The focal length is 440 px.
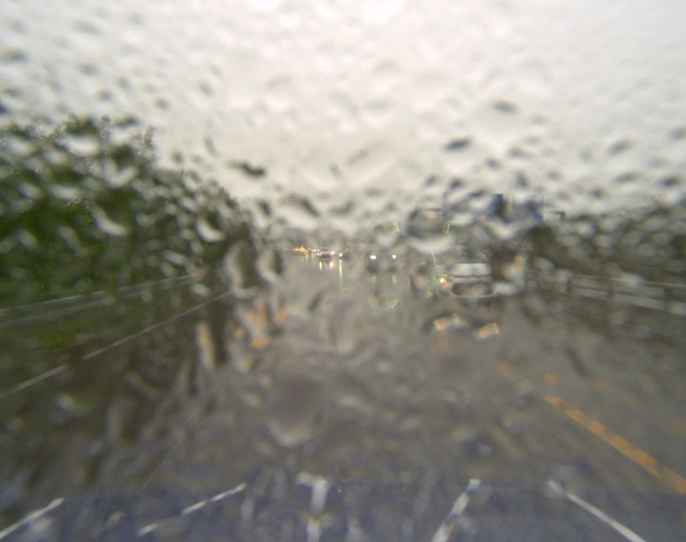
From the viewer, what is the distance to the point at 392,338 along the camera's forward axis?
27.3 feet

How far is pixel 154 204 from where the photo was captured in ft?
73.0

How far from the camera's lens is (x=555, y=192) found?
6795 centimetres

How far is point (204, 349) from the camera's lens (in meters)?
7.74

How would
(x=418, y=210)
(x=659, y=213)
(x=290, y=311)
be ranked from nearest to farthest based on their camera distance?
(x=290, y=311)
(x=659, y=213)
(x=418, y=210)

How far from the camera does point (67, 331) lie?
842 cm

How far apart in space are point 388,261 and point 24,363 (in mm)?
25892

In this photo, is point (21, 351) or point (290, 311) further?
point (290, 311)

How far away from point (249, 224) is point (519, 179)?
42.2 metres

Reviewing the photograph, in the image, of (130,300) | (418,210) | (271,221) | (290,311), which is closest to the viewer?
(130,300)

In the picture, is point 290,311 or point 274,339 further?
point 290,311

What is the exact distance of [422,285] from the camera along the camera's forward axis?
13.4 m

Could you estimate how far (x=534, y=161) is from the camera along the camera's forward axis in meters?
67.9

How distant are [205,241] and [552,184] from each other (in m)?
55.2

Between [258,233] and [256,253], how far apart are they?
11103mm

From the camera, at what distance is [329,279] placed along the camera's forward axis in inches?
932

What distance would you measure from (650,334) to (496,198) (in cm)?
6446

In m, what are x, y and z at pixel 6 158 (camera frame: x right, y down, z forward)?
(-9.06, -3.00, 11.44)

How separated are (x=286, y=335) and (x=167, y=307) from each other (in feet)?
17.7

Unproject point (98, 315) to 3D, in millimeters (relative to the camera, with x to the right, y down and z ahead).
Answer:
(-5044, 913, 8924)

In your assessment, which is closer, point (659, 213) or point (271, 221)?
point (659, 213)

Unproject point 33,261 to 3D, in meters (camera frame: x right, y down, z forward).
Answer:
(-9.66, -0.31, 13.41)

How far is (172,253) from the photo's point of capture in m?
24.0
